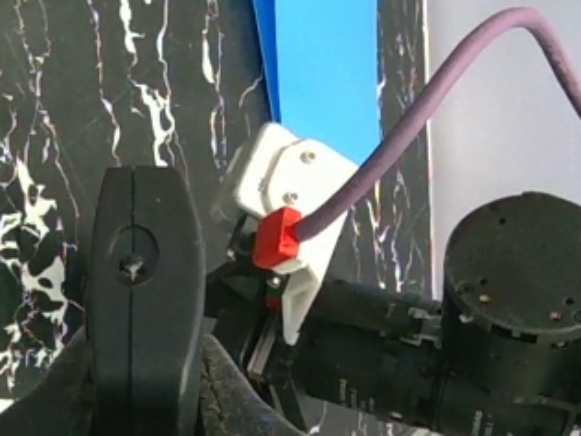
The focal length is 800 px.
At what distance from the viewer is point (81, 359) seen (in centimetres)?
12.0

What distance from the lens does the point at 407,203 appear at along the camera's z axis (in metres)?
0.75

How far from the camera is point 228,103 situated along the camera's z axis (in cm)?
49.9

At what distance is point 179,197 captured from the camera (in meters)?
0.10

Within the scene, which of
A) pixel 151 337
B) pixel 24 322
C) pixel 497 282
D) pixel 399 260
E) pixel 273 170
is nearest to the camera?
pixel 151 337

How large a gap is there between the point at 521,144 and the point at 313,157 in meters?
0.55

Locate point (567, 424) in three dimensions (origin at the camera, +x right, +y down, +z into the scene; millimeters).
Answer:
(104, 79, 321)

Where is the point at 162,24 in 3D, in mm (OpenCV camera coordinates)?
(-72, -107, 441)

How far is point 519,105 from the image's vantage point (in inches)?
31.93

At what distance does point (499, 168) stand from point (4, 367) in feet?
1.96

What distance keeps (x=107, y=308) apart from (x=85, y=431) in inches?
0.60

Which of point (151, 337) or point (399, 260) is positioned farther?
point (399, 260)

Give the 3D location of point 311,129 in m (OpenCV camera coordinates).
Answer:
(0.013, -0.062, 0.577)

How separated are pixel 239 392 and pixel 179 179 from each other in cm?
3.1

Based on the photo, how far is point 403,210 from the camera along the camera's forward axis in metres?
0.74

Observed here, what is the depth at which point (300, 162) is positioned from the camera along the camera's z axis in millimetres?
306

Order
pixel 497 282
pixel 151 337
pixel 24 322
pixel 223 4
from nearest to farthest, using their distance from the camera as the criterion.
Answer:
pixel 151 337 < pixel 497 282 < pixel 24 322 < pixel 223 4

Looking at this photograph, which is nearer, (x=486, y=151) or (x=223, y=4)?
(x=223, y=4)

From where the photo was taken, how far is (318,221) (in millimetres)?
293

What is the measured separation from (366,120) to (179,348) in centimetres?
57.8

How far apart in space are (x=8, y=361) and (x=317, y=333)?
0.14m

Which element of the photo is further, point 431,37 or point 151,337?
point 431,37

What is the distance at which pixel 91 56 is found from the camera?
1.286ft
